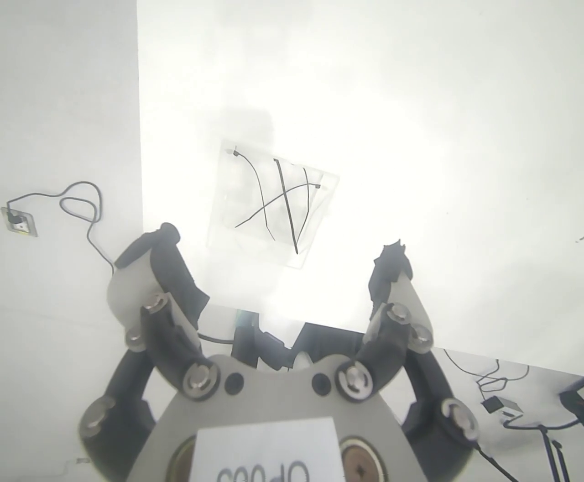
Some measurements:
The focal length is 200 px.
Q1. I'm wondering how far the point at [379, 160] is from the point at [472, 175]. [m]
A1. 0.097

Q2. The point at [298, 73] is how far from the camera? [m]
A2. 0.165

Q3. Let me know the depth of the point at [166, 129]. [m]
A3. 0.182

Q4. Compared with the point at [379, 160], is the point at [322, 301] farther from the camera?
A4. Yes

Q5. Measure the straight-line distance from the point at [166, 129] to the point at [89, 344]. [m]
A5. 1.779

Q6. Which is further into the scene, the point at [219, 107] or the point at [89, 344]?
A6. point at [89, 344]

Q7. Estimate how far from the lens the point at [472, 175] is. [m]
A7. 0.201

